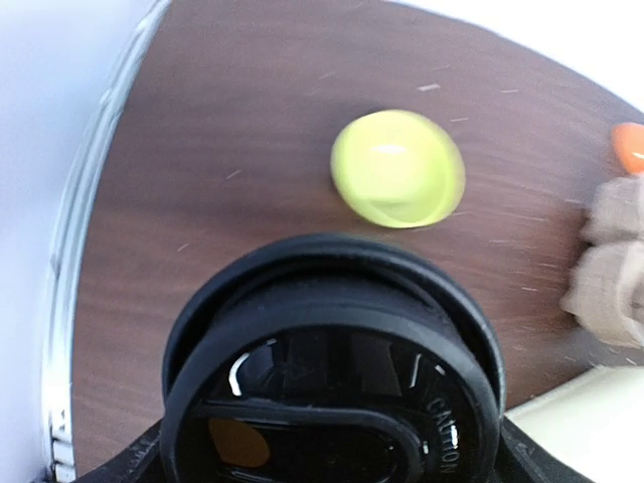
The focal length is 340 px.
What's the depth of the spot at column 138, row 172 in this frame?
0.302 meters.
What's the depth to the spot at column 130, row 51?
0.335 meters.
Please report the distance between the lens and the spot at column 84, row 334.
0.264 meters.
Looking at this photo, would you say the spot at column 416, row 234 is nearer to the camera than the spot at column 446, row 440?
Nope.
